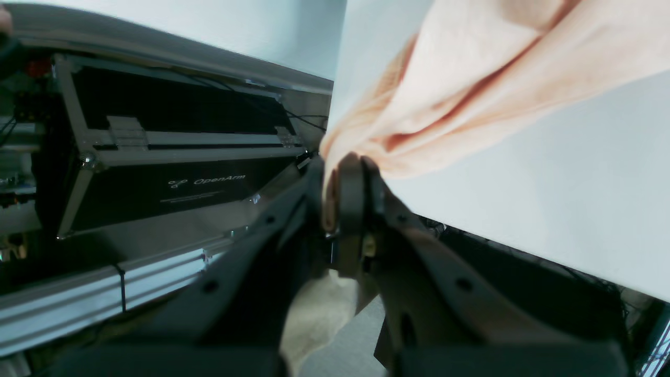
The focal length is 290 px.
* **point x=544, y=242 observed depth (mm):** 226
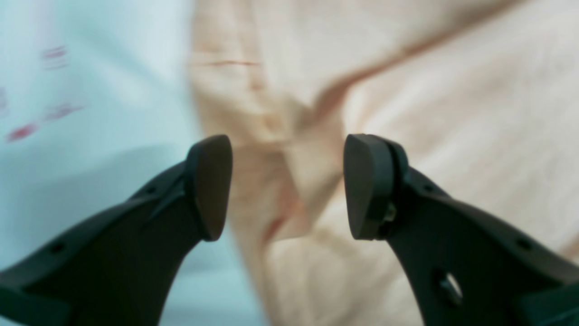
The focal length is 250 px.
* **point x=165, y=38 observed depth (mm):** 155
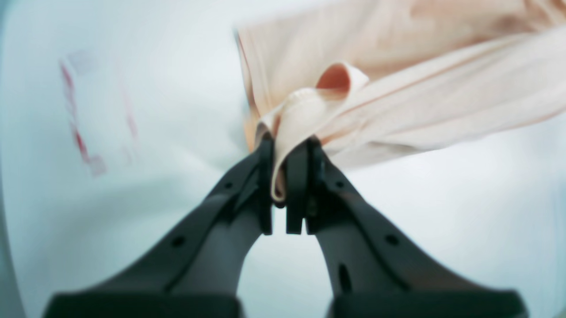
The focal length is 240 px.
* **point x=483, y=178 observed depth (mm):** 279
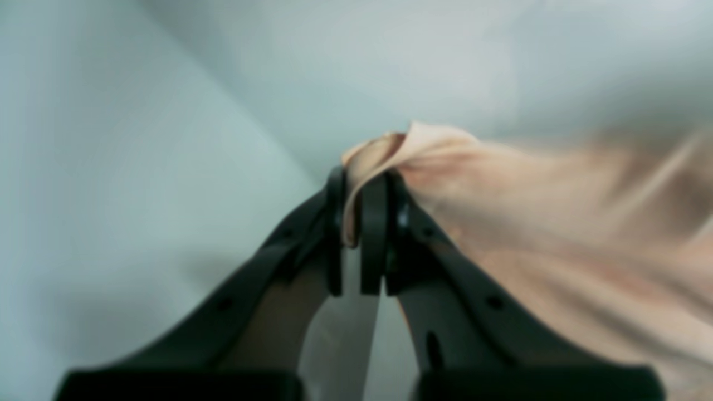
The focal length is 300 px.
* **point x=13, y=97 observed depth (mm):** 305
